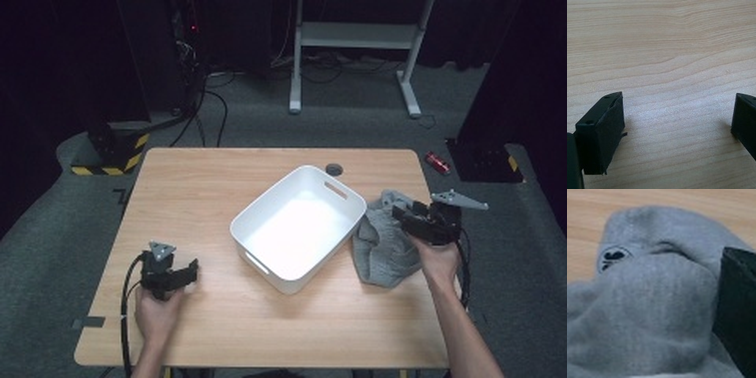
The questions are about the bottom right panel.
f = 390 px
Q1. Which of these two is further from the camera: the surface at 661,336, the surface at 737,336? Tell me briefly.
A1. It's the surface at 661,336.

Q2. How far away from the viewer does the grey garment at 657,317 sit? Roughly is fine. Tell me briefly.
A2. Around 5 inches.

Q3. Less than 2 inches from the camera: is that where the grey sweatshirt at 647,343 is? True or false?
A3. false

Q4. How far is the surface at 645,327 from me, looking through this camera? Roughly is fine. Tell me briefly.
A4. 5 inches.

